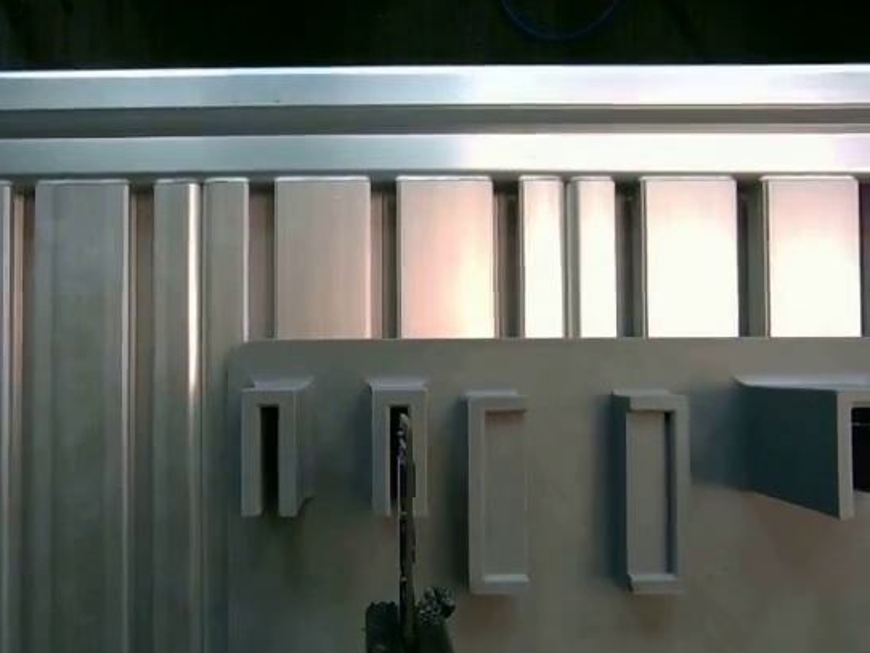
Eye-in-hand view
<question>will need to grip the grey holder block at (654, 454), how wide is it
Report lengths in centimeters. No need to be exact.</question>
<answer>2 centimetres.</answer>
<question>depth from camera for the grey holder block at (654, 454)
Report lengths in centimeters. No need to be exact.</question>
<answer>19 centimetres.</answer>
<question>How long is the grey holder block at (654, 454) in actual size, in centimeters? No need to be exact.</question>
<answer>6 centimetres.</answer>
